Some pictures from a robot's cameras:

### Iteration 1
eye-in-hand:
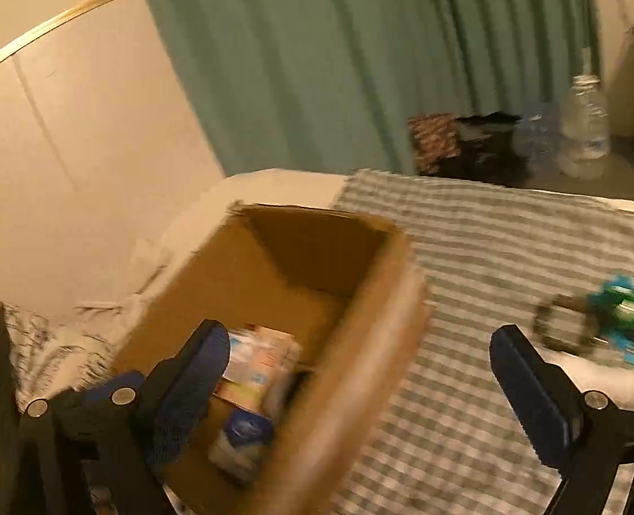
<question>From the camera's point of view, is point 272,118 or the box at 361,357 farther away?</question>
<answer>point 272,118</answer>

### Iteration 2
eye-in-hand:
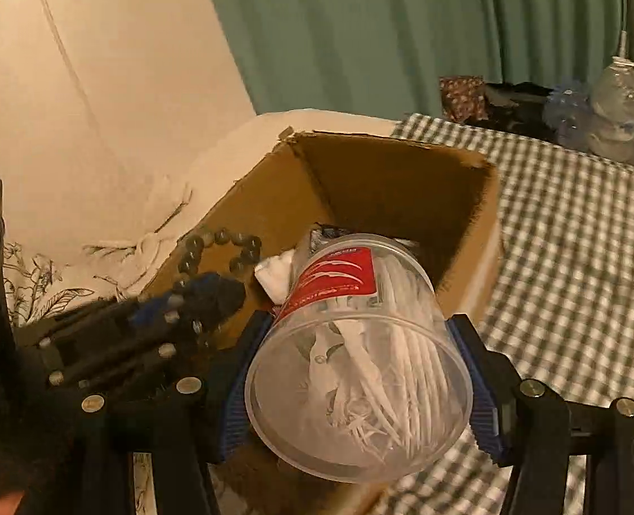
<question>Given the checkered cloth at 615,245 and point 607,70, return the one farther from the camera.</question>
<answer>point 607,70</answer>
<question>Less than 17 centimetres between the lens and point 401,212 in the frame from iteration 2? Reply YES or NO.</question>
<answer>NO</answer>
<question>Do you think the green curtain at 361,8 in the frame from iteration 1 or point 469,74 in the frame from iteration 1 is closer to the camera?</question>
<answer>the green curtain at 361,8 in the frame from iteration 1</answer>
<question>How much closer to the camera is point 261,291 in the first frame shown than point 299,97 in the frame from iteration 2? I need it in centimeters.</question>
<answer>45.7 centimetres</answer>
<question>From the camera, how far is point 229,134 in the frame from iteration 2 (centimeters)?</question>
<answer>roughly 73.1 centimetres</answer>
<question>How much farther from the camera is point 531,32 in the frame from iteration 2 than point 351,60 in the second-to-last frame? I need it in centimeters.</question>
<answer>19.5 centimetres</answer>
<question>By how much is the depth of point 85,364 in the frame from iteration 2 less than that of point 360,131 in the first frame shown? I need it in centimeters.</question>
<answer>113.6 centimetres</answer>
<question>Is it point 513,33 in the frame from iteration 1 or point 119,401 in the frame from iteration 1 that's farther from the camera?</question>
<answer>point 513,33 in the frame from iteration 1</answer>
